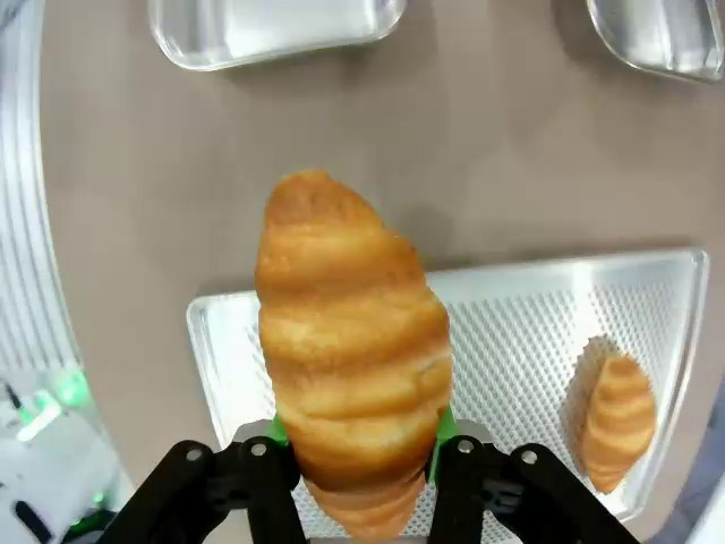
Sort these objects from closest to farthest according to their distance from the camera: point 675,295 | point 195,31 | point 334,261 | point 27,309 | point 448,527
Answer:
point 448,527, point 334,261, point 195,31, point 675,295, point 27,309

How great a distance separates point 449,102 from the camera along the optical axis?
23.2 cm

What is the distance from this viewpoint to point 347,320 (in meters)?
0.094

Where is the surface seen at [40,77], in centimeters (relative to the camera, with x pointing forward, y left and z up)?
(20.7, 23.9, 15.0)

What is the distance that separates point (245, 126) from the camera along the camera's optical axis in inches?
9.08

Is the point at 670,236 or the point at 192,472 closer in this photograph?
the point at 192,472

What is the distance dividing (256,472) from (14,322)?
52.9 centimetres

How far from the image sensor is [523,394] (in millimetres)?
289

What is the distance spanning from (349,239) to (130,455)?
0.320 m

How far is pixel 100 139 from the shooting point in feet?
0.739

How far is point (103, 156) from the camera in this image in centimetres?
22.9

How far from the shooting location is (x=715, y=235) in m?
0.265

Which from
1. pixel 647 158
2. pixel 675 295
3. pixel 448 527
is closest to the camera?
pixel 448 527

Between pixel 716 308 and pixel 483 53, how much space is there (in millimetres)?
316

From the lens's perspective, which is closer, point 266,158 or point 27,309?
point 266,158

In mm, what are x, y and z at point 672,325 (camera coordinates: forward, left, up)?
(285, -270, -40)

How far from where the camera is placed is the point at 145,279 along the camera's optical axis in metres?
0.253

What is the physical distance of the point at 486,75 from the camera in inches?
8.98

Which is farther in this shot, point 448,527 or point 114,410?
point 114,410

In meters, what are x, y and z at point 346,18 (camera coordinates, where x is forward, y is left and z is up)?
(0.211, 0.010, 0.156)

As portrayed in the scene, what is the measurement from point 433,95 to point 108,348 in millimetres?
288

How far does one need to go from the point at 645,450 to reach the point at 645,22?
13.41 inches

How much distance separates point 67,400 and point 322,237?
0.506 meters
